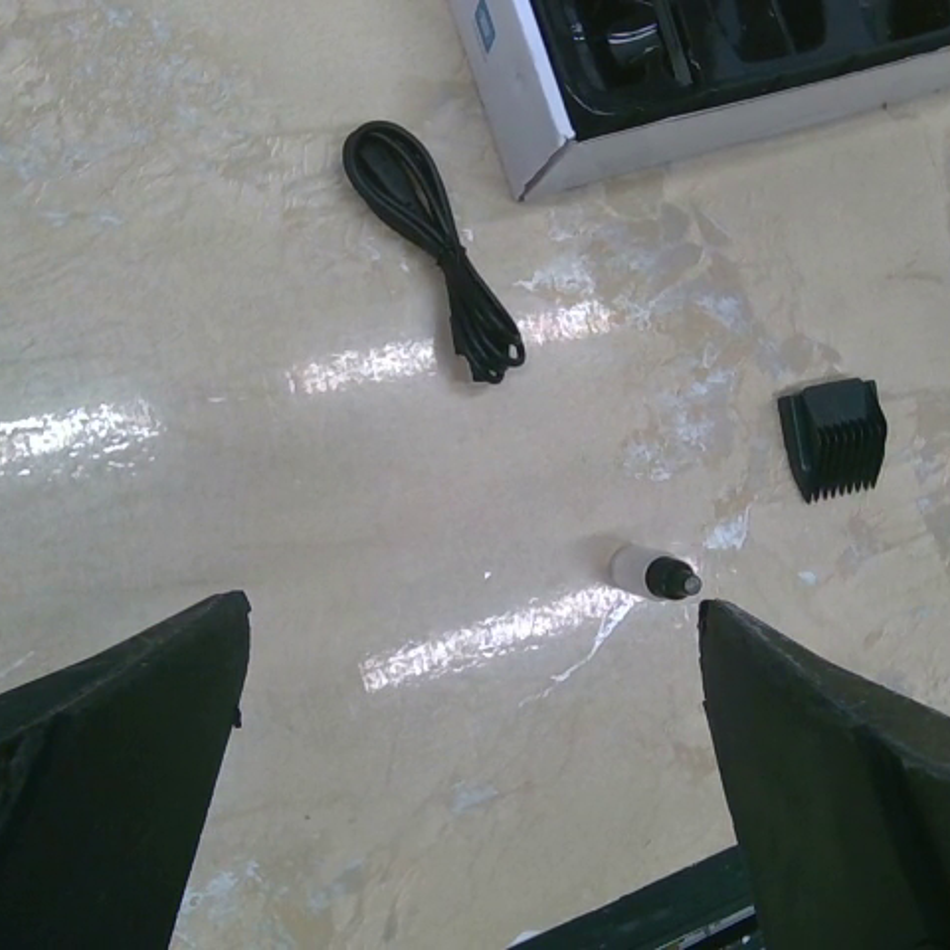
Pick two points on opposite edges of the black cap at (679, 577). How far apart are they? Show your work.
Real size ≈ 2.1 cm
Edges: (646, 577), (699, 577)
Size in pixels = 699 - 646 = 53 px
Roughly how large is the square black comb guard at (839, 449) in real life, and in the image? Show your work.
Real size ≈ 5.2 cm
Edges: (824, 385), (849, 491)
Size in pixels = sqrt((849 - 824)^2 + (491 - 385)^2) = 109 px
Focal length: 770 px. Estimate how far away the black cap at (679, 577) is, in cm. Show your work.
Depth = focal length * real size / size in pixels = 770 * 2.1 / 53 = 30.5 cm
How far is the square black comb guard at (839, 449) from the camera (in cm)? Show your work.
Depth = focal length * real size / size in pixels = 770 * 5.2 / 109 = 36.7 cm
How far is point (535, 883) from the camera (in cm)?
32.7
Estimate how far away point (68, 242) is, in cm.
27.5
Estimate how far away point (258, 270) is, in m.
0.294
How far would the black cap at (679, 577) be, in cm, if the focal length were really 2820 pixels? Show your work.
Depth = focal length * real size / size in pixels = 2820 * 2.1 / 53 = 111.7 cm
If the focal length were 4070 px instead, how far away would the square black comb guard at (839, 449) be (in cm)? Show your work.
Depth = focal length * real size / size in pixels = 4070 * 5.2 / 109 = 194.2 cm
